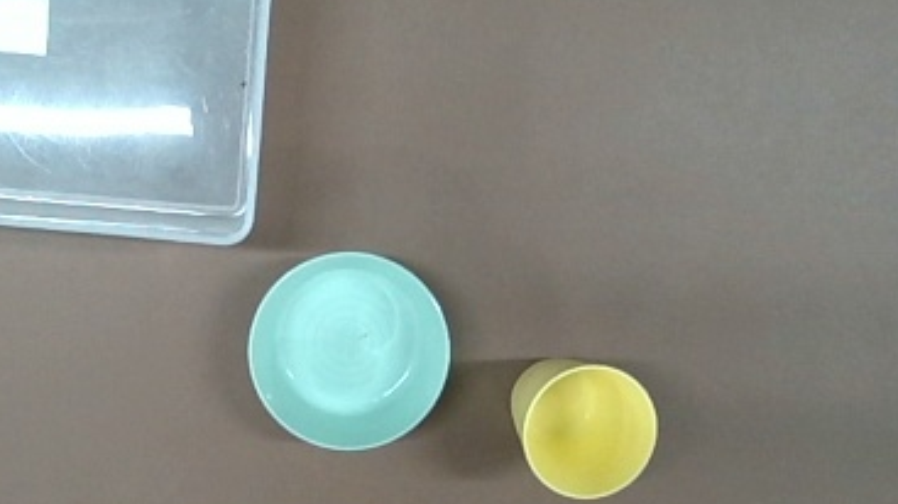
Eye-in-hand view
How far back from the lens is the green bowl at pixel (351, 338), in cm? 60.7 cm
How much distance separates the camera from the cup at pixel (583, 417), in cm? 55.7 cm
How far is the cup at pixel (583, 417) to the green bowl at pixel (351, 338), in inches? 6.0 in
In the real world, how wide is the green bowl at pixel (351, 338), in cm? 12.4 cm
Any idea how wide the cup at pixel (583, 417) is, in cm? 8.0 cm
